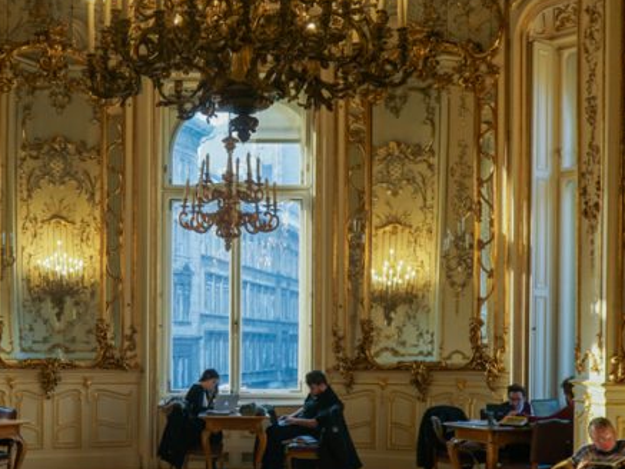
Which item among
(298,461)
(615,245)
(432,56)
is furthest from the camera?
(298,461)

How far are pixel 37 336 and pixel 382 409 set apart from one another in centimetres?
341

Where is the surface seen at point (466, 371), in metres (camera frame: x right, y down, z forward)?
(1.46, 1.30, 13.57)

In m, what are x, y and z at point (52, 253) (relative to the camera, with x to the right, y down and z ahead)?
(-2.54, 0.19, 13.60)

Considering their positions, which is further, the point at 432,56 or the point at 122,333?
the point at 122,333

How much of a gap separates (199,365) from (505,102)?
409 cm

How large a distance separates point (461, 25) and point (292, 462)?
4.45 m

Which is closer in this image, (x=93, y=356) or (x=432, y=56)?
(x=432, y=56)

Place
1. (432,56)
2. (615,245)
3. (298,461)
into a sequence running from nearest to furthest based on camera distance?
(615,245), (432,56), (298,461)

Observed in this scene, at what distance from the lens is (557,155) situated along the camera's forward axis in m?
13.4

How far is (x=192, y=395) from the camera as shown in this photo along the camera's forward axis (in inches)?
513

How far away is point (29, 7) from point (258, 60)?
262 inches

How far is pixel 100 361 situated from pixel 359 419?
8.46 ft

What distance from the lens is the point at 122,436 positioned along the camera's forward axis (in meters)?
13.7

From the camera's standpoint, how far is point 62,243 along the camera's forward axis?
1363cm

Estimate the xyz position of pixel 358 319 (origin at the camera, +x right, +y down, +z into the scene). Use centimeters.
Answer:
(44, 83, 1384)

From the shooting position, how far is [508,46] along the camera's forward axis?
13.3 meters

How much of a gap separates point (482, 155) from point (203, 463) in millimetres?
4127

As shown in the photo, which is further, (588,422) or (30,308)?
(30,308)

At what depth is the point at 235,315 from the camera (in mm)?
14393

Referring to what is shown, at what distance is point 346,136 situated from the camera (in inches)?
546

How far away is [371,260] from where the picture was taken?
13845 millimetres

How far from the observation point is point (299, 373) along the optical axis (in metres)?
14.6
